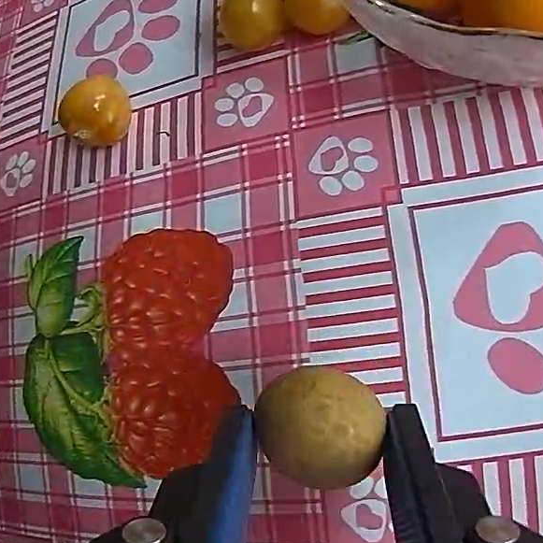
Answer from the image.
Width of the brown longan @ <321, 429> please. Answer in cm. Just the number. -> 2.6
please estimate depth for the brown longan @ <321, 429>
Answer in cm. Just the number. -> 10.7
